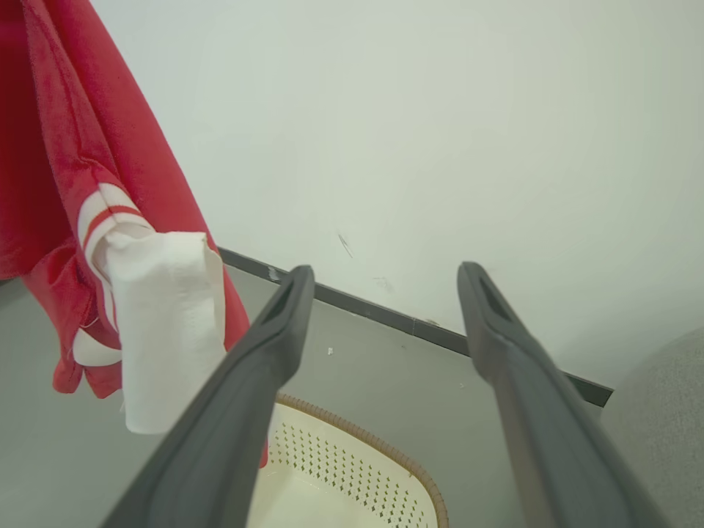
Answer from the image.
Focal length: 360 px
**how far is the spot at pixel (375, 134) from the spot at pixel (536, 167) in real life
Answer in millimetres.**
about 207 millimetres

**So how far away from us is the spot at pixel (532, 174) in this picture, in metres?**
about 0.422 metres

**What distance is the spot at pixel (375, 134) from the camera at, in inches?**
about 19.5 inches

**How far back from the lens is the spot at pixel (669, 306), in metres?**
about 0.412 metres

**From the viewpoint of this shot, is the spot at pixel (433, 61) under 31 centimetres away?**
no

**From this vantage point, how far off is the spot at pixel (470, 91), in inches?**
about 16.3 inches

